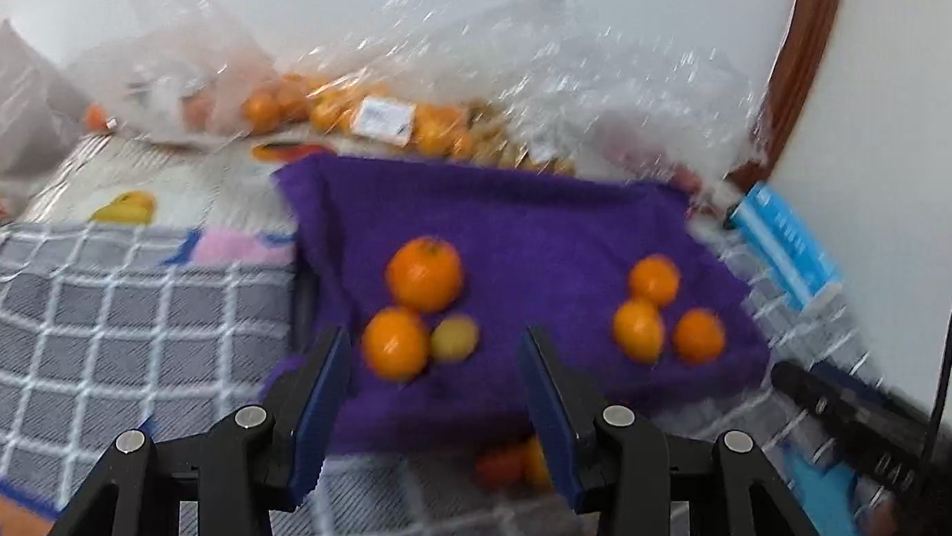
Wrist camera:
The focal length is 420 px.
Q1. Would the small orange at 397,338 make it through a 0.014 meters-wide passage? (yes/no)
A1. no

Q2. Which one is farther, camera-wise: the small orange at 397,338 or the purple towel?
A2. the purple towel

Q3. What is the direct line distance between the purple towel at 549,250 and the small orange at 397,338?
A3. 0.168 meters

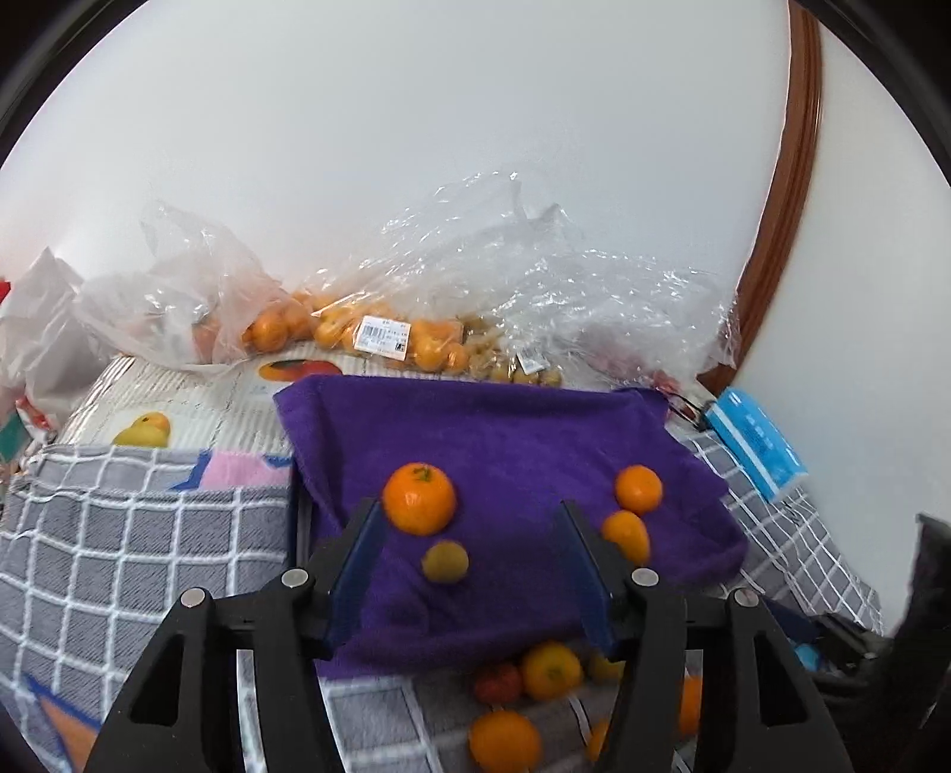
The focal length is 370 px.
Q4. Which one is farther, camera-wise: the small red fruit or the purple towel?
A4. the purple towel

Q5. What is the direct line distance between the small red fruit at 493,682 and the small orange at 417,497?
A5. 0.108 meters

